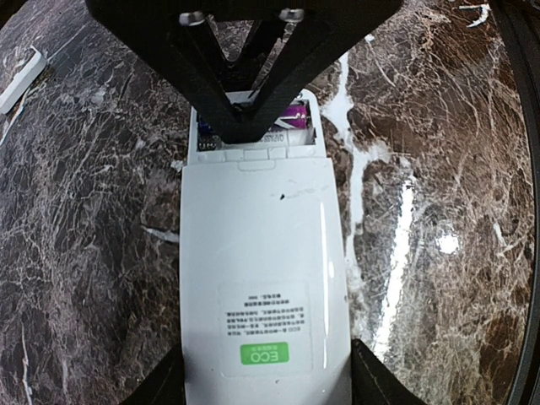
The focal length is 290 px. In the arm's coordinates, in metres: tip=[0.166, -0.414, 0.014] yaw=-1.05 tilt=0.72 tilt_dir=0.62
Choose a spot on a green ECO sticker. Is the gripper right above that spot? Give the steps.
Green ECO sticker: pixel (265, 353)
Where the gripper would land: (269, 357)
Gap right in the image ≈ -0.001 m
Gap up in the image ≈ 0.004 m
Image right, in the arm's axes = (cos(yaw), sin(yaw)) = (cos(-1.05), sin(-1.05)) = (0.498, -0.867)
Image up, in the arm's axes = (-sin(yaw), cos(yaw)) = (0.867, 0.498)
Move = gap right * image right + gap up * image up = -0.001 * (0.498, -0.867) + 0.004 * (0.867, 0.498) = (0.003, 0.003) m
New position = tip + move = (0.166, -0.414) + (0.003, 0.003) = (0.169, -0.411) m
Distance to move = sqrt(0.003^2 + 0.003^2) = 0.004 m
Lined up (within 0.02 m)? 0.004 < 0.02, so yes
